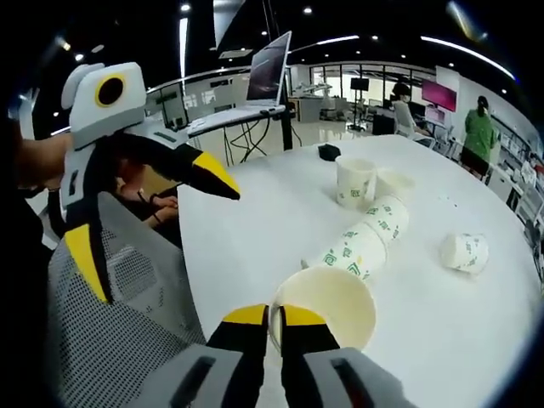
**Who's farther from the camera here, the upright cup near (x=354, y=182) or the laptop near (x=271, y=78)?**
The laptop.

**At what distance from the camera does the point at (x=186, y=221) appear? Give it in centimeters.**
32.9 centimeters.

**Check if the point at (x=235, y=169) is closer to camera than the point at (x=289, y=256). Yes or no?**
No.

**What's the depth to the point at (x=366, y=161)? Give it in centimeters.**
28.0 centimeters.

**For this image, is the point at (x=251, y=102) less than 80 centimeters away from the camera? Yes or no?**
Yes.

**What distance separates the point at (x=198, y=111) from the camera? Give it in centimeters.**
453.8 centimeters.

**So how far away from us is the point at (x=358, y=176) in this picture? Give it in centimeters.**
26.0 centimeters.

